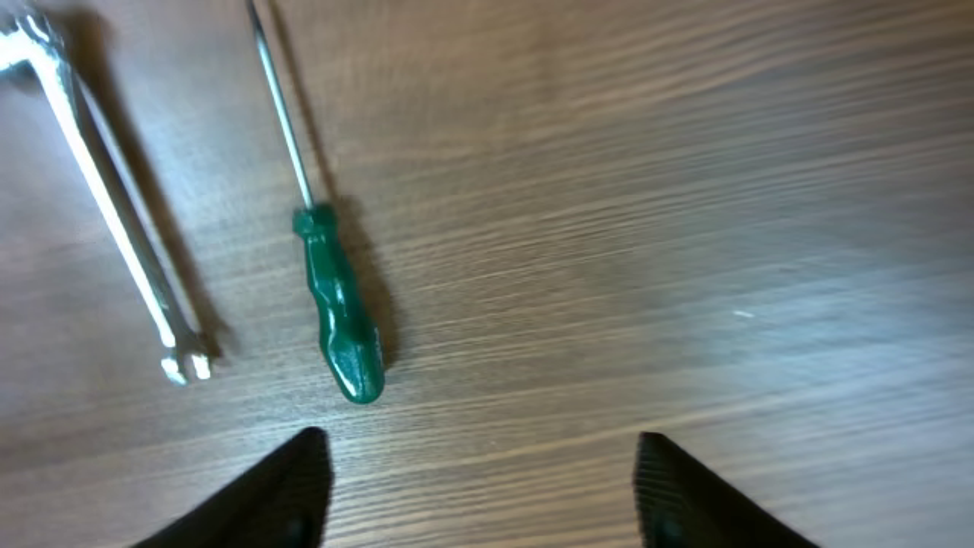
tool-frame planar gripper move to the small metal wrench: 13.4 centimetres to the left, 7.3 centimetres up.
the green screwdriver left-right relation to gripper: Left.
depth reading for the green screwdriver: 17.0 centimetres.
